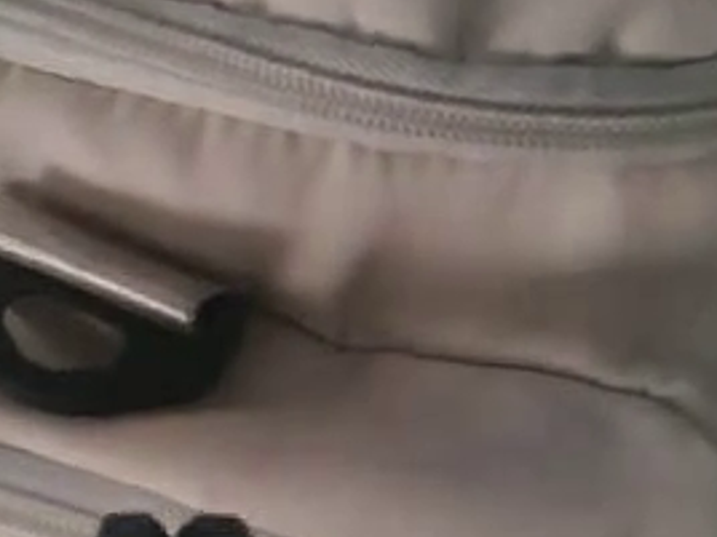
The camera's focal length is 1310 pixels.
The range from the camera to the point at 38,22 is 174 millimetres.
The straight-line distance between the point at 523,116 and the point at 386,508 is 49 millimetres.
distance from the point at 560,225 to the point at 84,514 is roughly 71 millimetres
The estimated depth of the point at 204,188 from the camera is 172 millimetres.
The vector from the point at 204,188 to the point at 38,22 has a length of 32 millimetres.
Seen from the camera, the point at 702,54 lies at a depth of 165 millimetres.
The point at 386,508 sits 160 millimetres from the camera.
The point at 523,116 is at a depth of 160 millimetres.
